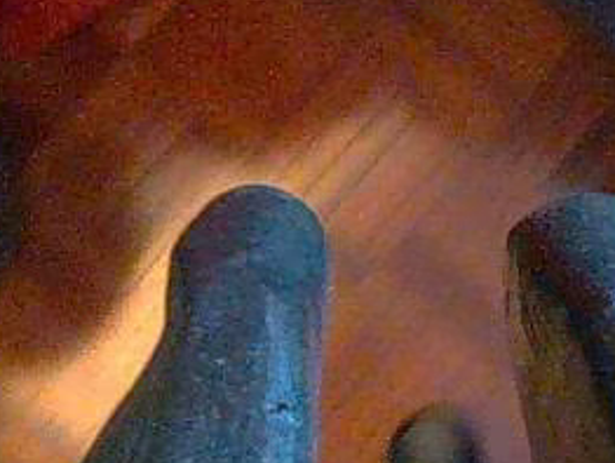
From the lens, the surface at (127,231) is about 27.3 inches away.
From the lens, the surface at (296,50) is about 27.8 inches away.
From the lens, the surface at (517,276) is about 4.0 inches away.
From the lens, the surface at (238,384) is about 2.7 inches away.
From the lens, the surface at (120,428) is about 2.7 inches away.
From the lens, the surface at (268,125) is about 27.5 inches away.
